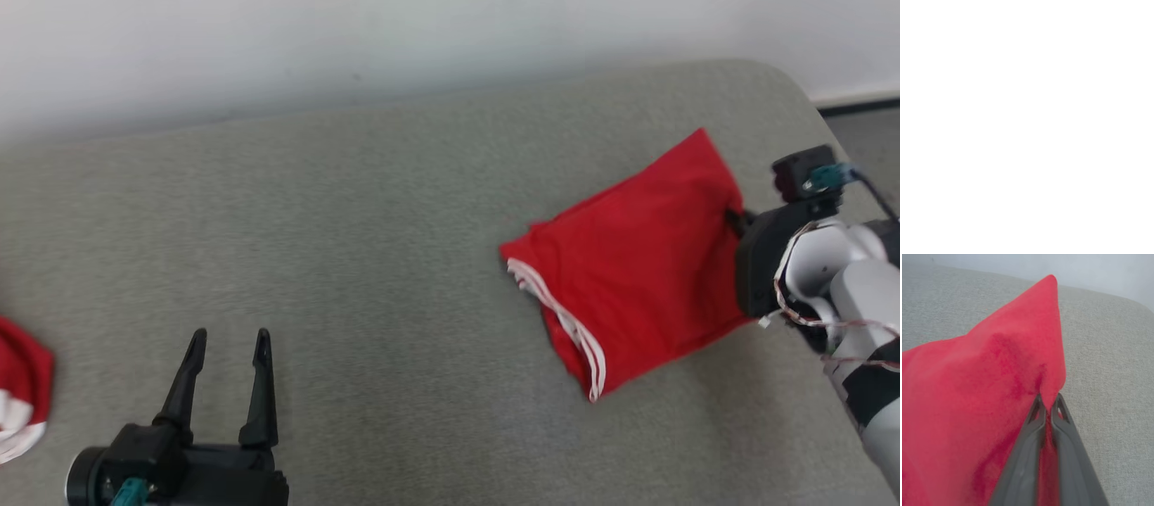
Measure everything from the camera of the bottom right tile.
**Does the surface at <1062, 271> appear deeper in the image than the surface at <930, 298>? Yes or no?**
yes

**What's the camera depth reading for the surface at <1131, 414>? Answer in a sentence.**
Its depth is about 208 mm.

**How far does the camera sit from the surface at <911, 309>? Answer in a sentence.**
It's about 264 mm away.

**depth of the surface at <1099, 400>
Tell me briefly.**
Depth: 213 mm.

